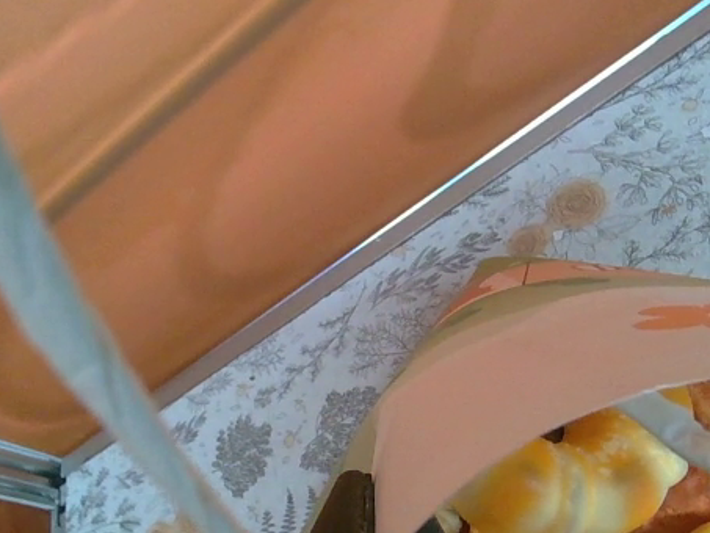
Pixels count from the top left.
### So how far is the pale-yellow twisted roll located at x=582, y=488 from point x=535, y=192, in inches? Digits only.
11.7

### What's the camera depth reading for the pale-yellow twisted roll located at x=582, y=488, in inches? Digits only.
6.5

### Roughly how far is point x=246, y=270 from point x=36, y=431 in the actual scene, in inches? Digits only.
10.7

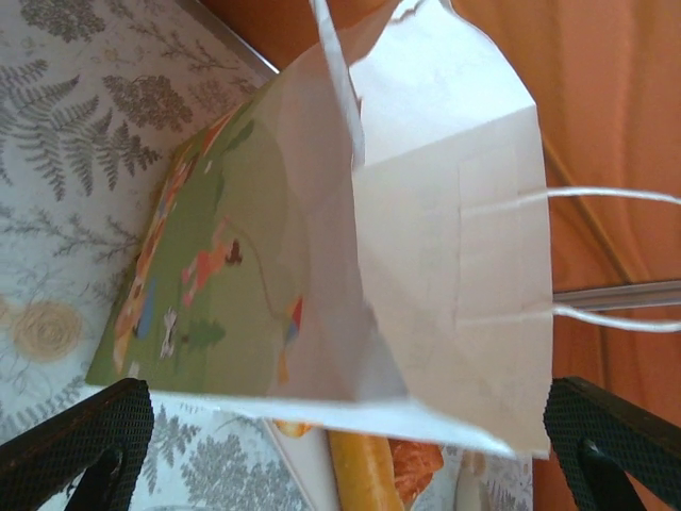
### So how far is the bag located at x=447, y=213 from the loaf located at x=367, y=468, in inches? Digits only.
10.0

### What's the camera depth reading for point x=611, y=407, in inches? Digits only.
2.9

### Roughly how far is point x=335, y=234 from point x=660, y=452 in the actual scene, in inches? Digits only.
3.9

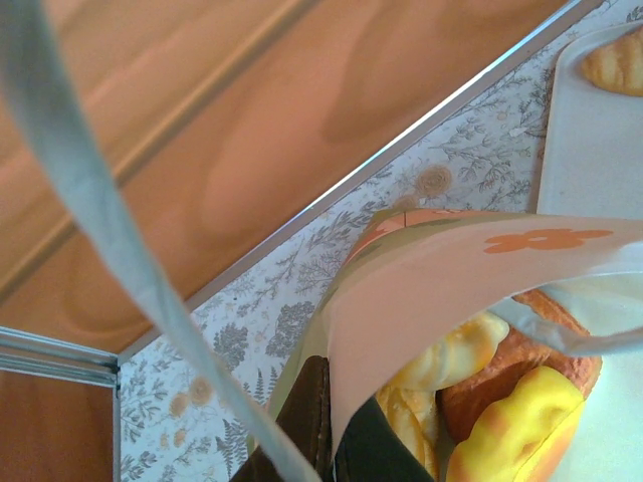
### So how far is point x=125, y=366 from point x=334, y=185, in inches? Digits only.
15.7

### What's the camera depth reading for point x=186, y=177, in inches? Digits only.
17.5

### Roughly how far is point x=423, y=189 from point x=28, y=428 in the actual scene, in inches? Digits only.
22.4

